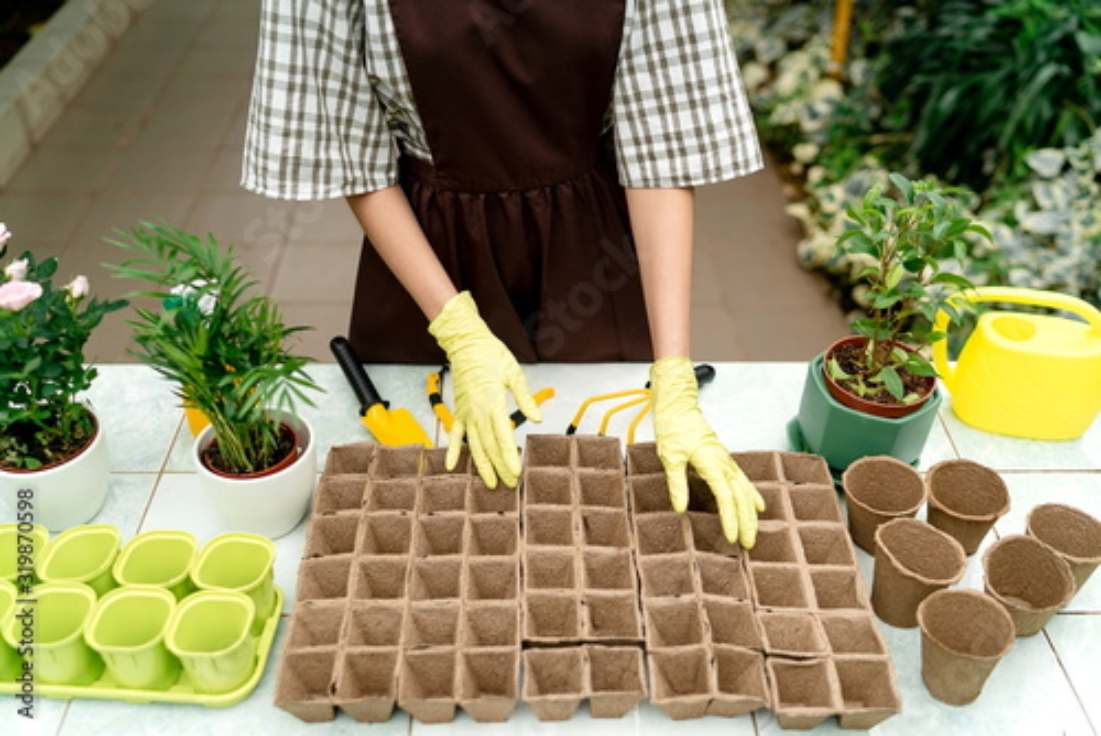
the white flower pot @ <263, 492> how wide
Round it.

Looks like 0.1 m.

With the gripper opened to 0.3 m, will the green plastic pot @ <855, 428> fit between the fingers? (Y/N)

Y

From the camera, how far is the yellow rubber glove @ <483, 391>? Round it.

Roughly 1.4 m.

